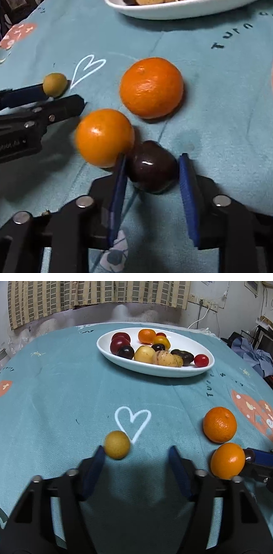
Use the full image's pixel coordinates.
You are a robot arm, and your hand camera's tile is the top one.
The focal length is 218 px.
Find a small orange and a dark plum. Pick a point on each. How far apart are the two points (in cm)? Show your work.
Small orange: at (105, 137), depth ~ 12.0 cm
Dark plum: at (154, 171), depth ~ 10.7 cm
Offset in the image plane ~ 3.2 cm
Depth offset = 12.0 - 10.7 = 1.3 cm
Straight-line distance = sqrt(offset in the image plane**2 + depth offset**2) = sqrt(3.2**2 + 1.3**2) = 3.5 cm
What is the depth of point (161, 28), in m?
0.229
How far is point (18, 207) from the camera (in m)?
0.139
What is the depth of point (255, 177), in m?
0.105
